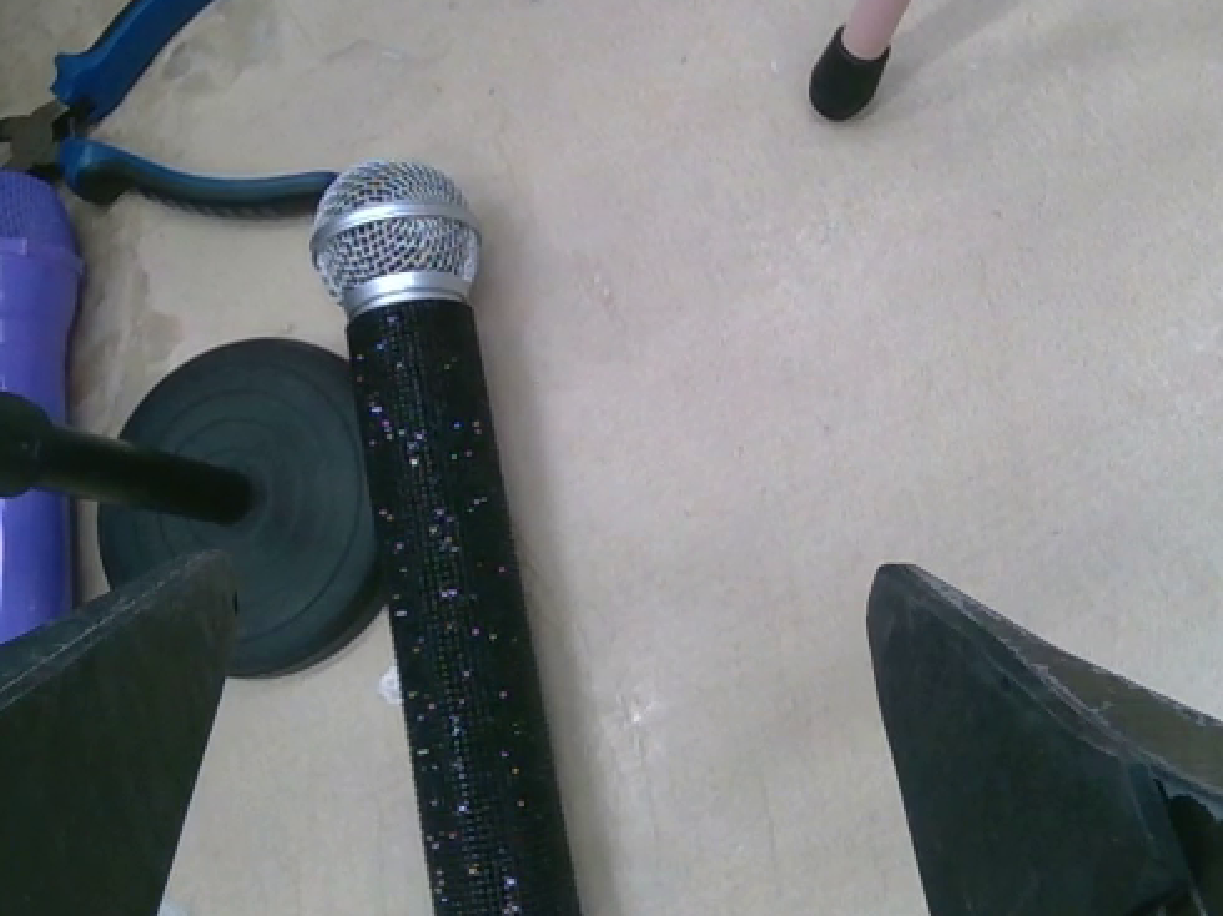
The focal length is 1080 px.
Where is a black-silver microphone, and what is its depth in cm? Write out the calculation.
Position in the image: (393, 240)
Edges: (382, 583), (515, 559)
Size in pixels = √((515 − 382)² + (583 − 559)²) = 135 px
Actual size ≈ 3.7 cm
Distance from the camera = focal length × actual size / size in pixels = 1080 × 3.7 / 135 = 29.6 cm
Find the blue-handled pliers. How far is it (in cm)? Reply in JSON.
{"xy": [56, 153], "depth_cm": 38.4}
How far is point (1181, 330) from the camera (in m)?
0.297
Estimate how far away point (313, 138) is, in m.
0.381
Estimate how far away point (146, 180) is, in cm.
37.4
